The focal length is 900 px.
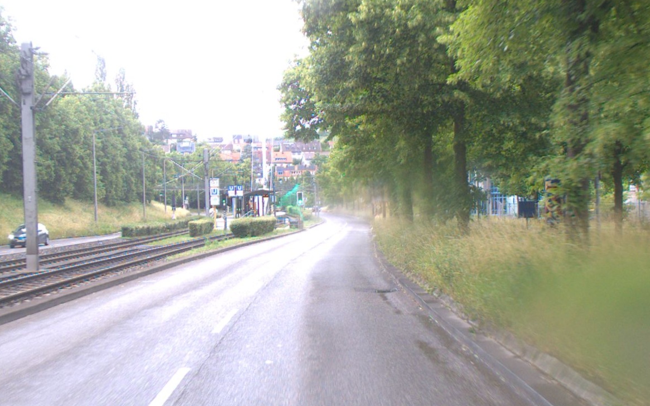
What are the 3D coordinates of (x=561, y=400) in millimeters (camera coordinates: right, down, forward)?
(1923, 1535, 7345)

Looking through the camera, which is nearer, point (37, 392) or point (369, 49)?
point (37, 392)

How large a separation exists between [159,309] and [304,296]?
353 cm

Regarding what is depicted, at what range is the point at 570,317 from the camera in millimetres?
8818

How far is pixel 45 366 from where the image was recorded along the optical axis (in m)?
9.42

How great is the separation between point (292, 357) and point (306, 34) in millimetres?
11358

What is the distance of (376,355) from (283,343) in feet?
5.39

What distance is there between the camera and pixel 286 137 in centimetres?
3130

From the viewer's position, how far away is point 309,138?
31447 millimetres

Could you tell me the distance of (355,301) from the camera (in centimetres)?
1647

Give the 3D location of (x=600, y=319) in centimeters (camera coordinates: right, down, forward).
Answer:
(248, 100, 810)

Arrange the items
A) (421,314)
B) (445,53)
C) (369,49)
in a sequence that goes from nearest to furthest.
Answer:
1. (421,314)
2. (369,49)
3. (445,53)

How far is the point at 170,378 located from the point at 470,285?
574 cm

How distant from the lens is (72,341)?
439 inches

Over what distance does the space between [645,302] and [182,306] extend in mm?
9388

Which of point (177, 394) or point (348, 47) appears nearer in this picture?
point (177, 394)

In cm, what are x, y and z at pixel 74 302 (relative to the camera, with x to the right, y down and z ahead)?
(-452, 172, 1621)

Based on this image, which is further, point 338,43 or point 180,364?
point 338,43

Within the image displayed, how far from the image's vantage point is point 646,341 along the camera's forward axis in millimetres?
6838

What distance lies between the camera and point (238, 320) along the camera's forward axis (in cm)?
1338

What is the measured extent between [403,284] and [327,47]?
5.43m

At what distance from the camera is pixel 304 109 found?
31.1m

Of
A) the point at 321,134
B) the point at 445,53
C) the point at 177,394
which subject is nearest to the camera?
the point at 177,394
